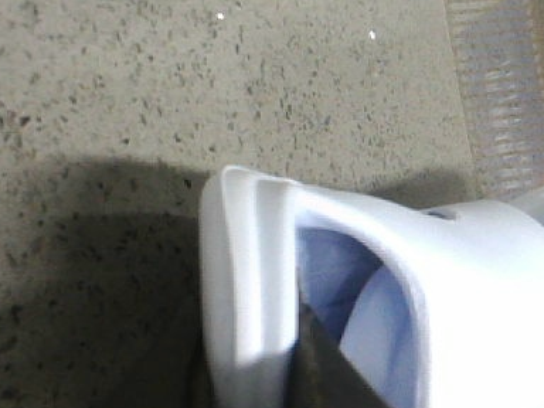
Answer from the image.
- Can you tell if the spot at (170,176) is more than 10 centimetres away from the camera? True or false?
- True.
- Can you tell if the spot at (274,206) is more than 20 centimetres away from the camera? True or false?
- False.
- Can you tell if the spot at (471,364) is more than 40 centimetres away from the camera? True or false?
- False.
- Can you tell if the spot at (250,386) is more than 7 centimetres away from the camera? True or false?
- True.
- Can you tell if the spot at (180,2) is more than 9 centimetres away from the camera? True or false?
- True.
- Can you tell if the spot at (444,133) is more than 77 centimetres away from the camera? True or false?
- False.
